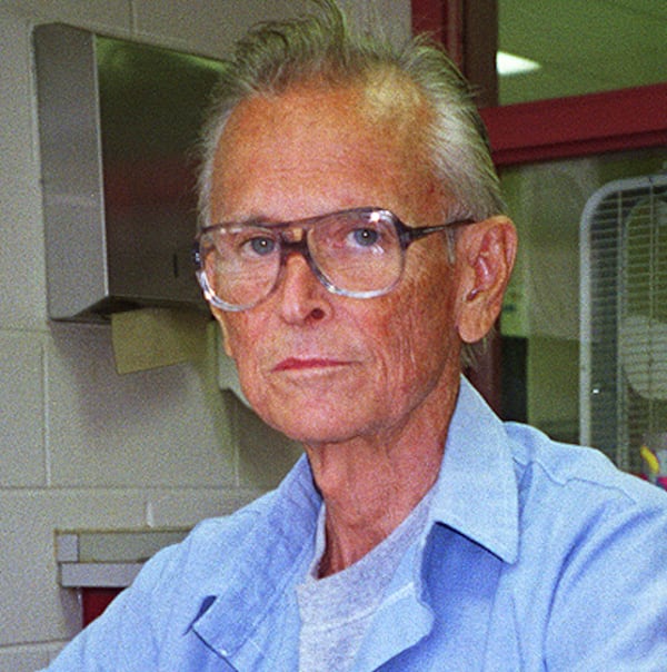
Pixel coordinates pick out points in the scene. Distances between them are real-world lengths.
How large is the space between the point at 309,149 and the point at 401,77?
0.41ft

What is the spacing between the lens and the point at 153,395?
8.71ft

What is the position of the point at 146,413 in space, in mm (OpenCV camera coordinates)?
(-327, 135, 2635)

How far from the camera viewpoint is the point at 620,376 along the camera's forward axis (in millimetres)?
2459

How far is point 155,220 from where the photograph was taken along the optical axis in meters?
2.55

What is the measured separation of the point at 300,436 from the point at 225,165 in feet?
0.84

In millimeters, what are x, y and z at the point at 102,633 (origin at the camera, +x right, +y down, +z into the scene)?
(-225, 290, 1474)

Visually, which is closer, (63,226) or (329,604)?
(329,604)

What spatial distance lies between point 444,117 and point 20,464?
131 cm

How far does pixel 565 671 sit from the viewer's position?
1.09 metres

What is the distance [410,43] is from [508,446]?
14.7 inches

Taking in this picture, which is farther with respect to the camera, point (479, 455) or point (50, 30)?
point (50, 30)

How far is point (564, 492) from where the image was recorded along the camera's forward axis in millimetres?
1191

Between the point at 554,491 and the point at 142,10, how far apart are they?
5.49 ft

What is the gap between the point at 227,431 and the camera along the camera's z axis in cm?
278

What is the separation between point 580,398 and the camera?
250 cm

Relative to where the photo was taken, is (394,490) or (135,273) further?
(135,273)

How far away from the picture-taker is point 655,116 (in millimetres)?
2439

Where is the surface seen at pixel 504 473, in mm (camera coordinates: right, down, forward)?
(140, 113, 1238)

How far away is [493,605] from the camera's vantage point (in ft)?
3.82

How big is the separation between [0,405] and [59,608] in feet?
1.14
